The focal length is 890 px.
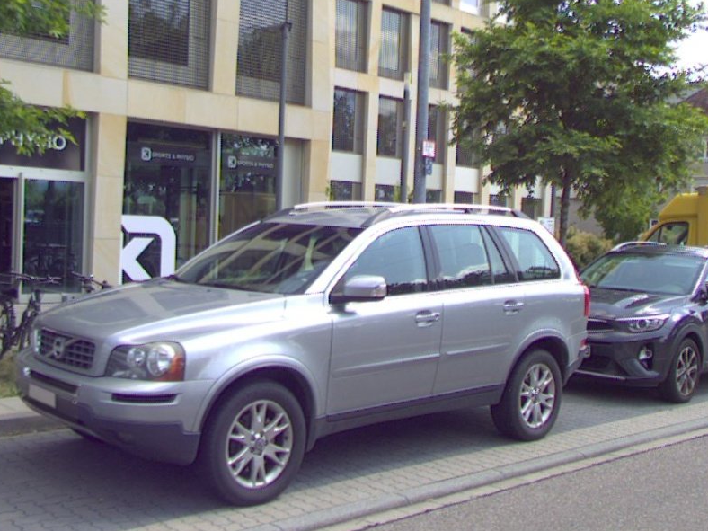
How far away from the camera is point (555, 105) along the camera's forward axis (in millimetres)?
15710

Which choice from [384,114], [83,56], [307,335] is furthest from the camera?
[384,114]

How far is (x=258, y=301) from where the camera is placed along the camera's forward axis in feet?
17.1

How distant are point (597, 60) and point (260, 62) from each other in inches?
301

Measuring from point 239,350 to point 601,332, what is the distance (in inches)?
199

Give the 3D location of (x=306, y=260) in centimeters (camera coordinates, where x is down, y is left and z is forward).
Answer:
(-5, 40, 743)

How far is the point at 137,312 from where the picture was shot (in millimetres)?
5184

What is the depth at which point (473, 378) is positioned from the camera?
650 centimetres

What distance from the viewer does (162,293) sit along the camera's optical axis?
558 centimetres

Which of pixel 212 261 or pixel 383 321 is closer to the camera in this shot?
pixel 383 321

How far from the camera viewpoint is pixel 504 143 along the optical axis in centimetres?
1592

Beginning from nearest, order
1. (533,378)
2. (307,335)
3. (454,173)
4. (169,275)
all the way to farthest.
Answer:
(307,335) → (169,275) → (533,378) → (454,173)

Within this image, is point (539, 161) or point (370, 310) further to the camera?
point (539, 161)

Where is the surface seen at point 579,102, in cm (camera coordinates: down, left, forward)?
(-293, -417, 1708)

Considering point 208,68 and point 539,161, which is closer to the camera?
point 539,161

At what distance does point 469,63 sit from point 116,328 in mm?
12897

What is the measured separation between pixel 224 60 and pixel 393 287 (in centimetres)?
1410

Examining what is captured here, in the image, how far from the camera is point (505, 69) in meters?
15.7

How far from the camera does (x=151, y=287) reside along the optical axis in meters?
5.79

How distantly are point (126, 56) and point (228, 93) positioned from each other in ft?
8.53

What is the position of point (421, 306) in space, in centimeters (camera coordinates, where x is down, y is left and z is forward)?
(26, -44, 606)

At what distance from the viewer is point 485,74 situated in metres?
17.0

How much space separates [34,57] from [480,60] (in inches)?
326
